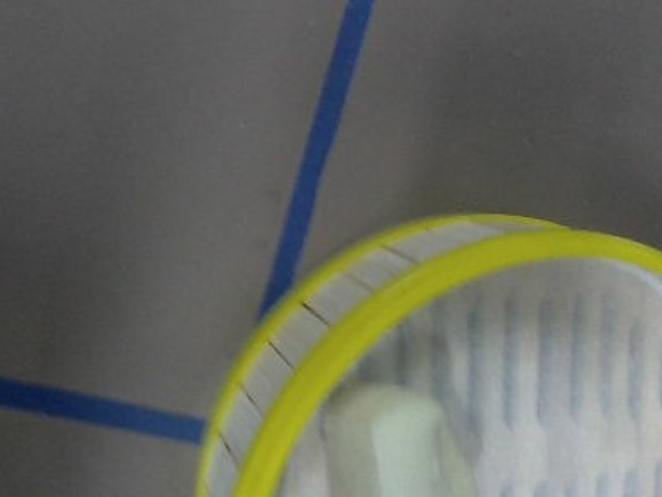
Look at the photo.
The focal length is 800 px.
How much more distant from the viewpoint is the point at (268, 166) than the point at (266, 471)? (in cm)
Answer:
5.5cm.
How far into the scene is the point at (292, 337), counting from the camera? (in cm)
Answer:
26.8cm.
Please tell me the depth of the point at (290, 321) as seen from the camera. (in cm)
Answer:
27.8cm.
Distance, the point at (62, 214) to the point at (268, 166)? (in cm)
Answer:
7.4cm.
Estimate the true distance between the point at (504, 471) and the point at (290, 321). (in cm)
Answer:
9.9cm.
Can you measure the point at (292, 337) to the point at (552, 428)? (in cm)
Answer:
10.8cm.
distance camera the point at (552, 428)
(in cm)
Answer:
30.1cm.
